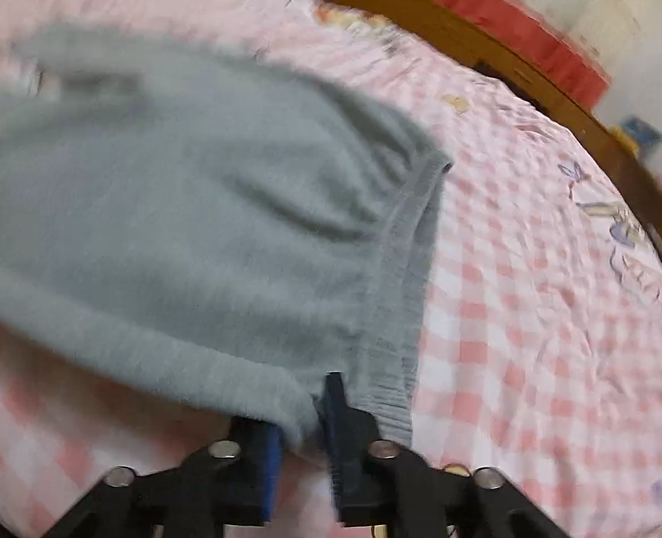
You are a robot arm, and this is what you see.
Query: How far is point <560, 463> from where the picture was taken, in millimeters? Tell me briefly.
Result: Roughly 159 mm from the viewpoint.
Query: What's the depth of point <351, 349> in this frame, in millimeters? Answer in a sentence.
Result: I'd say 154 mm.
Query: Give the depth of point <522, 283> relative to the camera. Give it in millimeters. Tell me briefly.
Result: About 248 mm from the camera.
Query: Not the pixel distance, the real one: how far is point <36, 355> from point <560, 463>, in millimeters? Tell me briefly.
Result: approx 293 mm
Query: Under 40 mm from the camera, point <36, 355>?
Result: no
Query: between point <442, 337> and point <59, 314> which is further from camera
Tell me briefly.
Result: Looks like point <442, 337>.
